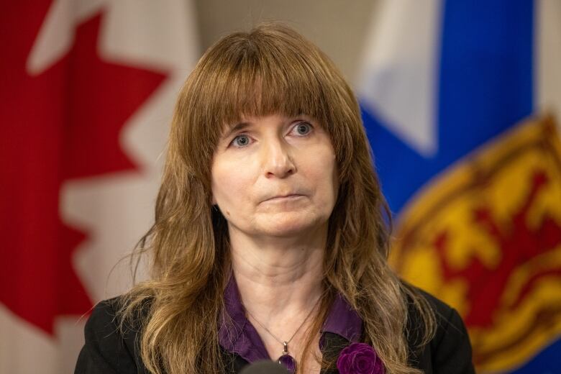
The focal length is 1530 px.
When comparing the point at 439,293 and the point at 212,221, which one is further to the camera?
the point at 439,293

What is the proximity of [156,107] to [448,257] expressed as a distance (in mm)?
1124

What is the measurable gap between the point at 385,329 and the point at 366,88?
237cm

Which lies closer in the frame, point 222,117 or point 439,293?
point 222,117

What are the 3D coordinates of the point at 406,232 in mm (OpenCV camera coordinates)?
(434, 158, 5277)

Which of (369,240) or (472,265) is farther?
(472,265)

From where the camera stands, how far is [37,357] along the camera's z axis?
4.78 metres

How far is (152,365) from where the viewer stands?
294 centimetres

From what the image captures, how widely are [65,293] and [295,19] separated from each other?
1484 mm

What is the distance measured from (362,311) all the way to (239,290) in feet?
0.86

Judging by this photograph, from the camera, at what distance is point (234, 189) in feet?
9.57

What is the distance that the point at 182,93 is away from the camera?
3064 millimetres

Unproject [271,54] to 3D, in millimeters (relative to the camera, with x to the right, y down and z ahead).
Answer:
(-17, -256, 2943)

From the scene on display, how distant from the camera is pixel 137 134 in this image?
5.05 m

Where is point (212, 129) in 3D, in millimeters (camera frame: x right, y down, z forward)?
(-130, -110, 2926)

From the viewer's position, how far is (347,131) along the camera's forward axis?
3.03m

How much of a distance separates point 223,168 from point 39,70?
6.28 ft

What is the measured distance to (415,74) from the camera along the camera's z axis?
5.42 metres

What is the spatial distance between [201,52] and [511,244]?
1315 mm

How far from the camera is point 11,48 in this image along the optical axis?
467cm

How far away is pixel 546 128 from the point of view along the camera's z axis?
535 centimetres
